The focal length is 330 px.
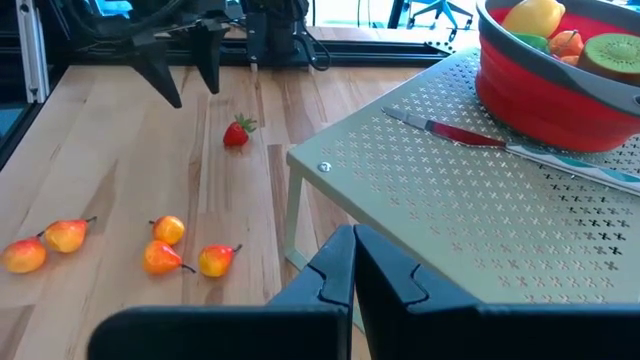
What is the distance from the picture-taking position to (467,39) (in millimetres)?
756

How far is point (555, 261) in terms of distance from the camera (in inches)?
8.05

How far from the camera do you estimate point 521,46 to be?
0.230 meters

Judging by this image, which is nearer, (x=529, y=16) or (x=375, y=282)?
(x=375, y=282)

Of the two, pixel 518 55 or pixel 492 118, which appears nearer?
pixel 518 55

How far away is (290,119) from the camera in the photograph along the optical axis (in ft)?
1.686

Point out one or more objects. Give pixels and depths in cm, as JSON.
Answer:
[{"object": "silver knife", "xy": [470, 135], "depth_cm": 28.1}]

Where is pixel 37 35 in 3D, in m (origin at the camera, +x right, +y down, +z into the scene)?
(-0.423, -0.211, 0.469)

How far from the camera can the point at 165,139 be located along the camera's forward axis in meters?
0.450

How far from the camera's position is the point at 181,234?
34.1 centimetres

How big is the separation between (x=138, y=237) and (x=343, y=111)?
1.157 ft

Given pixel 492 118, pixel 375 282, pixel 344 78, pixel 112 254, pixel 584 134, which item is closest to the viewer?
pixel 375 282

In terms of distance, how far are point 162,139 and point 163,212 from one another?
0.426ft

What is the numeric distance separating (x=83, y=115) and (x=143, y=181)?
171 mm

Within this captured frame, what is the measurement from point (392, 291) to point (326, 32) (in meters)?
0.747

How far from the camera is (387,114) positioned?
29.0 centimetres

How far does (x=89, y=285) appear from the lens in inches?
12.04

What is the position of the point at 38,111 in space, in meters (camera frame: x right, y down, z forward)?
(-0.412, -0.098, 0.458)
